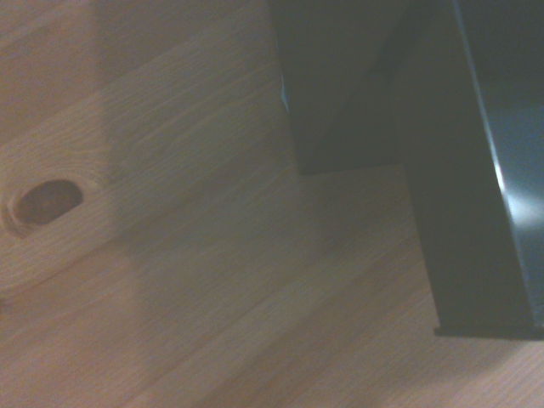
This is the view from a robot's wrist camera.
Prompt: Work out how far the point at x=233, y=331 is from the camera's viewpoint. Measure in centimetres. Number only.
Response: 25.0

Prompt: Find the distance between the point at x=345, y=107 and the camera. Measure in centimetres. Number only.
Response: 19.0

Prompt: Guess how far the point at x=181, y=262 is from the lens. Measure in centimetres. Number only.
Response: 25.4

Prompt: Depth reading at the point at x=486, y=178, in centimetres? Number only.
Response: 12.0

